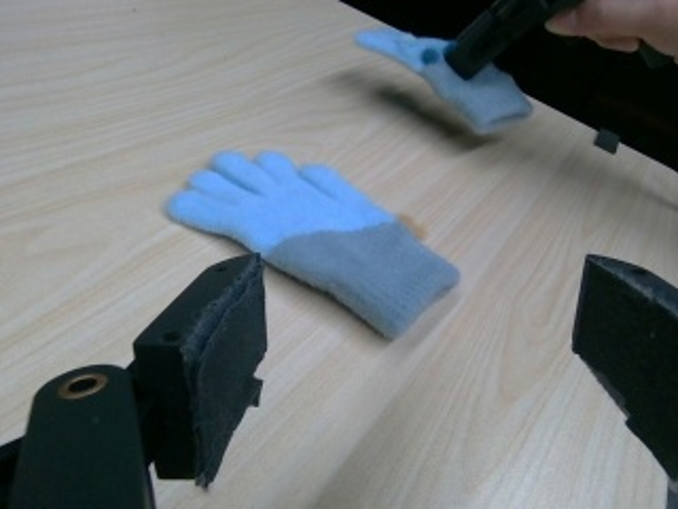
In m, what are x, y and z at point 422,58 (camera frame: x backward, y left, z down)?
(-0.318, -0.059, -0.137)

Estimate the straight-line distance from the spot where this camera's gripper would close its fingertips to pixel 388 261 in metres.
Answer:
0.091

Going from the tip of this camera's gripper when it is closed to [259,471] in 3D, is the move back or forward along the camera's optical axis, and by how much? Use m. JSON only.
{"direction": "forward", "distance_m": 0.032}

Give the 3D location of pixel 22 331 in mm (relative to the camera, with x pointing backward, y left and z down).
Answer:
(-163, 105, 26)

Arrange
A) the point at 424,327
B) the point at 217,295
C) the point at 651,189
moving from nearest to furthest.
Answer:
1. the point at 217,295
2. the point at 424,327
3. the point at 651,189

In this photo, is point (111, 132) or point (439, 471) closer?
point (439, 471)

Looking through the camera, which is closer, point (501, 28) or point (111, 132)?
point (111, 132)

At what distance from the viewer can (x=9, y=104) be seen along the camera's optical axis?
251 millimetres

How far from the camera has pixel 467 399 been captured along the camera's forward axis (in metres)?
0.178

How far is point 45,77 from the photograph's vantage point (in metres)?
0.277

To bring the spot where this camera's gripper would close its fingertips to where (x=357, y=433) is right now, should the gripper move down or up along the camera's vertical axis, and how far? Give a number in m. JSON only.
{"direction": "down", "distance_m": 0.054}

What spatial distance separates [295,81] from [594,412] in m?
0.291

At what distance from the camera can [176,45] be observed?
1.133 feet

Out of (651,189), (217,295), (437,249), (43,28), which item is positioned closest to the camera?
(217,295)

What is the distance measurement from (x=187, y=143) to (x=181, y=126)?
0.018 meters

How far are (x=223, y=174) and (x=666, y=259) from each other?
0.285m

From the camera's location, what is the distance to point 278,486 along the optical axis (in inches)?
5.60

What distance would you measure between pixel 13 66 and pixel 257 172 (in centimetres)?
16.1

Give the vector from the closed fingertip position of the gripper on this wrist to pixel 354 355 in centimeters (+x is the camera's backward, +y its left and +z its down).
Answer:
(-7.1, 1.4, 3.2)

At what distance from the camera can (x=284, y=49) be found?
0.386 m

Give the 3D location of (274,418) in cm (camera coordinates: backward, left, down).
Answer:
(-15.8, 2.1, 5.6)

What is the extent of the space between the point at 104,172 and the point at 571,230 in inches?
10.61

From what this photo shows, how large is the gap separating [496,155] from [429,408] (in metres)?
0.230

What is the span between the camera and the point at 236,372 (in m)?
0.085

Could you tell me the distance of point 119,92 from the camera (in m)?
0.283

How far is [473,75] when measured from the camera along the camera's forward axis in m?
0.310
